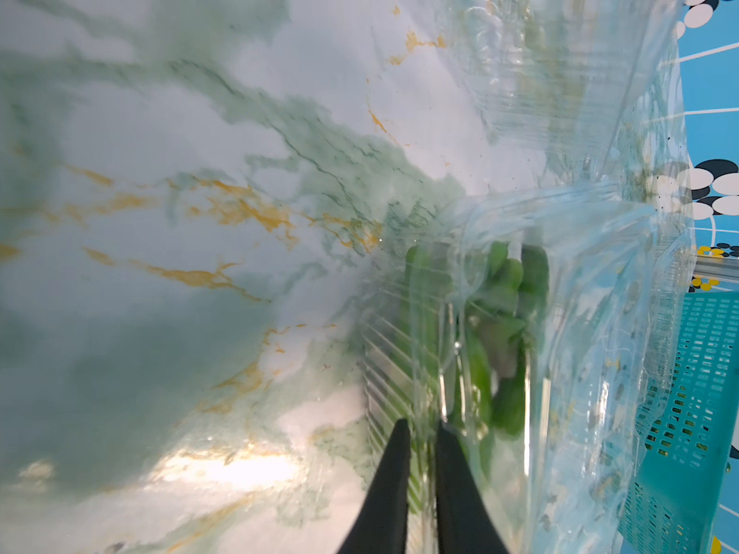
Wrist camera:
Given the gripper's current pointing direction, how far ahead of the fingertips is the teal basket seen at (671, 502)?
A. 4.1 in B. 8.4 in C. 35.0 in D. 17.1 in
A

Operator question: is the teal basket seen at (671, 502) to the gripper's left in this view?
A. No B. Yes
A

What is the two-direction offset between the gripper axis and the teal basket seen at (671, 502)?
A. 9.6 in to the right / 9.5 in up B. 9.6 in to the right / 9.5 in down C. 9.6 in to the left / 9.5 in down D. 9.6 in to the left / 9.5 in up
B

